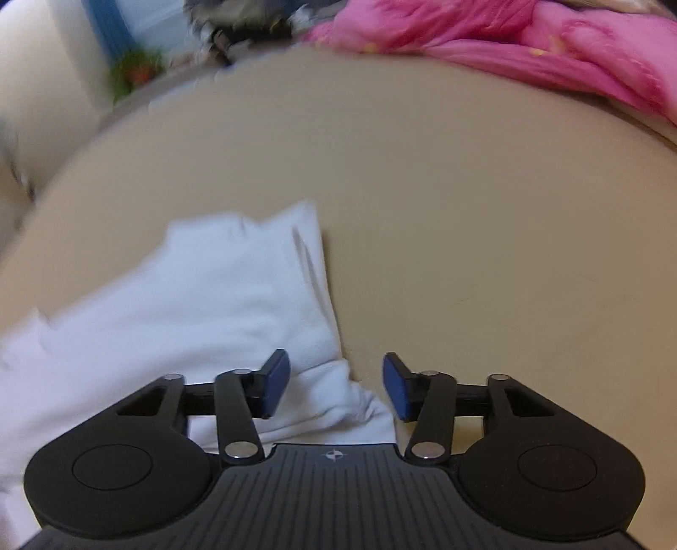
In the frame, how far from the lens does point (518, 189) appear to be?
0.863 feet

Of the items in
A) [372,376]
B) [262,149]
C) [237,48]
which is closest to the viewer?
[372,376]

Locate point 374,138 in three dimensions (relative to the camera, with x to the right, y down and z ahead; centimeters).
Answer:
(4.6, -18.2, 36.8)

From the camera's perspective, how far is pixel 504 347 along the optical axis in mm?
171

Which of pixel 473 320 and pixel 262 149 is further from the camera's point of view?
pixel 262 149

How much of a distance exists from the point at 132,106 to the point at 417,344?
2079mm

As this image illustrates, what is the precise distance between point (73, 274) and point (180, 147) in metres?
0.315

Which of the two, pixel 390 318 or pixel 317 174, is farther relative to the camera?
pixel 317 174

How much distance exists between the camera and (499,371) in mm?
163

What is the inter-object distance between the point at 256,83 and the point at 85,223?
56.9 centimetres

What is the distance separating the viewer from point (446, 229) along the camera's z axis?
24.5 cm

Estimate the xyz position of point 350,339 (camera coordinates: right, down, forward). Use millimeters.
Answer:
(8, 35, 197)

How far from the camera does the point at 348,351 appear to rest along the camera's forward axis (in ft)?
0.620

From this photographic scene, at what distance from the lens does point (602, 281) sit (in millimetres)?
181

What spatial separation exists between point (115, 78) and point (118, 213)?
6.637 feet

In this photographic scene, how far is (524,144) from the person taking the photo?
31.6cm

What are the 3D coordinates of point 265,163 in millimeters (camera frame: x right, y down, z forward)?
(-93, -154, 377)

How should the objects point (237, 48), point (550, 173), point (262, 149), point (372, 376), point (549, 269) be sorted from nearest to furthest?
point (372, 376) → point (549, 269) → point (550, 173) → point (262, 149) → point (237, 48)

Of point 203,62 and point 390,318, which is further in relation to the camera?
point 203,62

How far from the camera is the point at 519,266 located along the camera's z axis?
20.7cm

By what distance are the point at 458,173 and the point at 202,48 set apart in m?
1.888

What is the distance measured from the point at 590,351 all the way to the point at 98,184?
831mm

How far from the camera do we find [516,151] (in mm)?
307
